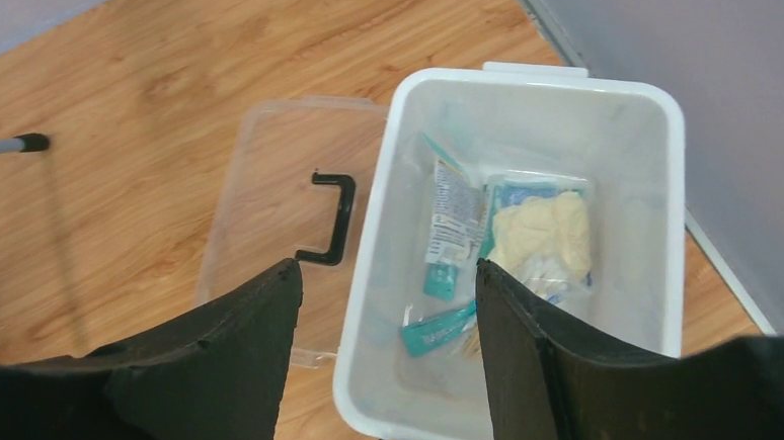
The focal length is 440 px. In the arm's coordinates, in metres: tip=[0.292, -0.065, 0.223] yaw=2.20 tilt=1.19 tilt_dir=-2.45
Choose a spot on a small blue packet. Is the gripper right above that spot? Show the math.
Small blue packet: at (430, 333)
Going straight down, the gripper lands at: (434, 317)
Gap right in the picture ≈ -0.003 m
Gap up in the picture ≈ -0.013 m
Picture right, in the arm's axes = (cos(yaw), sin(yaw)) = (cos(2.20), sin(2.20)) = (-0.589, 0.808)
Picture up, in the arm's axes = (-sin(yaw), cos(yaw)) = (-0.808, -0.589)
Move = gap right × picture right + gap up × picture up = -0.003 × (-0.589, 0.808) + (-0.013) × (-0.808, -0.589) = (0.012, 0.005) m
New position = tip + move = (0.292, -0.065) + (0.012, 0.005) = (0.304, -0.060) m
Length of the move = √(0.012² + 0.005²) = 0.013 m
Lined up (within 0.02 m)? 0.013 < 0.02, so yes
